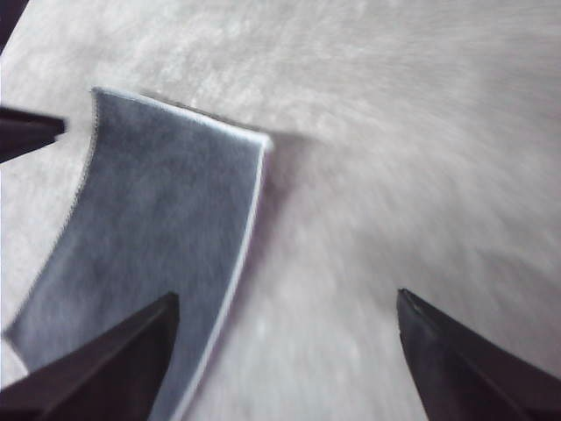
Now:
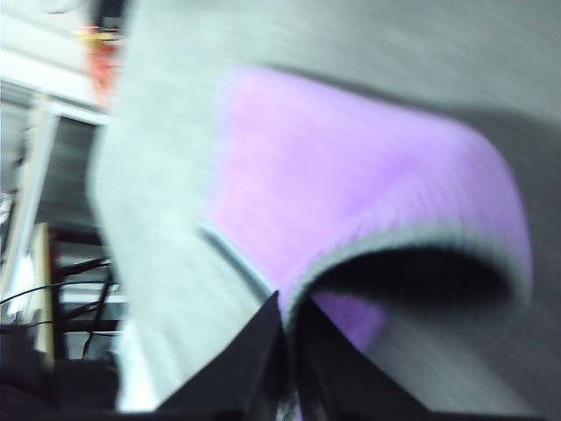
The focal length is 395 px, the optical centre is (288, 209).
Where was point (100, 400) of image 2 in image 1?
out of view
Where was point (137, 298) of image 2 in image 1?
out of view
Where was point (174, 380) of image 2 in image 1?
out of view
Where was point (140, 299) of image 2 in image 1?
out of view
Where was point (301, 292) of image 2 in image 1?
moved
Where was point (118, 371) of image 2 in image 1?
out of view
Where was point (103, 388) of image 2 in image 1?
out of view
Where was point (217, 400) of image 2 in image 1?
on the gripper
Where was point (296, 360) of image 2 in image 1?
on the gripper
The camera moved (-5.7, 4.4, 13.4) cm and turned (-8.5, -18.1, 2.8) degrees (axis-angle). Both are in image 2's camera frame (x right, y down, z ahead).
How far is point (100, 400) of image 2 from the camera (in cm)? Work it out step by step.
Same point in image 1: out of view, so can't triangulate
Estimated depth ≈ 37.8 cm
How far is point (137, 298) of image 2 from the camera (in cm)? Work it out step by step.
Same point in image 1: out of view, so can't triangulate
Estimated depth ≈ 39.4 cm
